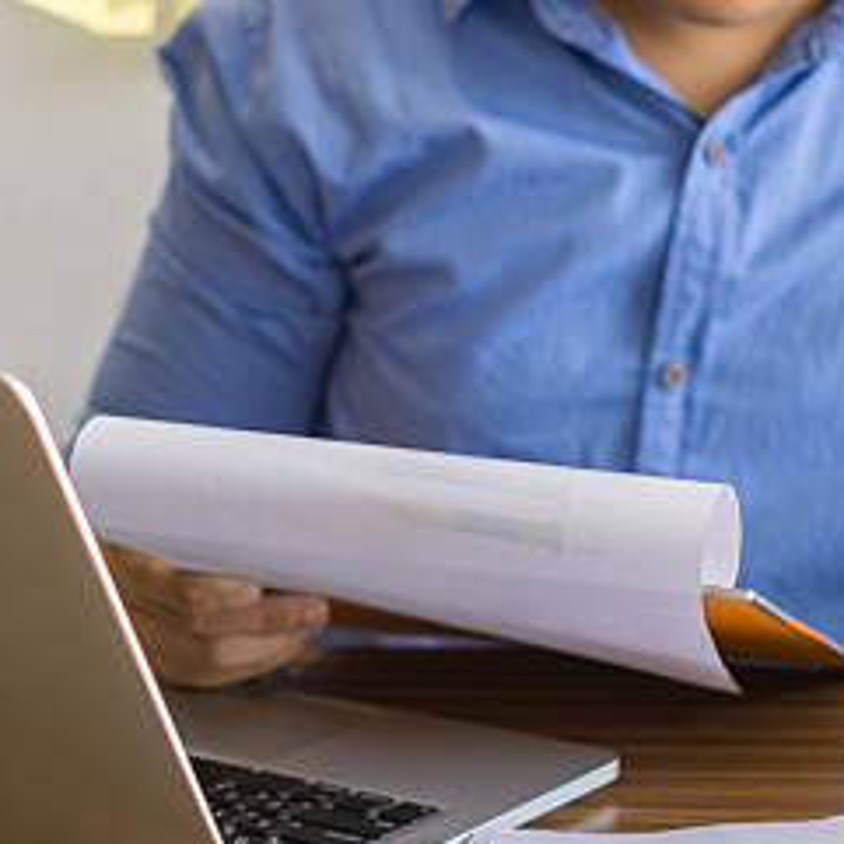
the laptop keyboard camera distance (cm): 93.6
